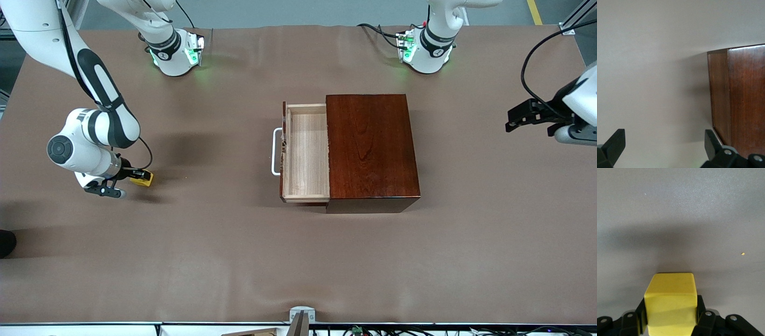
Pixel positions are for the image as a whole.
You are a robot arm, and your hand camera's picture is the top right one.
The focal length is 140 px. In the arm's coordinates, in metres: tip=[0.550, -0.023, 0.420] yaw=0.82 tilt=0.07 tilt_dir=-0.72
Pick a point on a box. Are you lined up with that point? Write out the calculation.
Box: pixel (753, 98)
Where the gripper would land: (670, 84)
Offset right in the image ≈ 0.234 m
Offset up in the image ≈ -0.012 m
Image right, in the arm's axes = (cos(yaw), sin(yaw)) = (cos(0.82), sin(0.82)) = (0.682, 0.731)
Image up, in the arm's axes = (-sin(yaw), cos(yaw)) = (-0.731, 0.682)
Move = offset right × image right + offset up × image up = 0.234 × (0.682, 0.731) + (-0.012) × (-0.731, 0.682) = (0.168, 0.163) m
Goal = tip + move = (0.550, -0.023) + (0.168, 0.163) = (0.718, 0.140) m
Length of the move = √(0.168² + 0.163²) = 0.234 m
Lined up (within 0.02 m)? 0.234 ≥ 0.02, so no
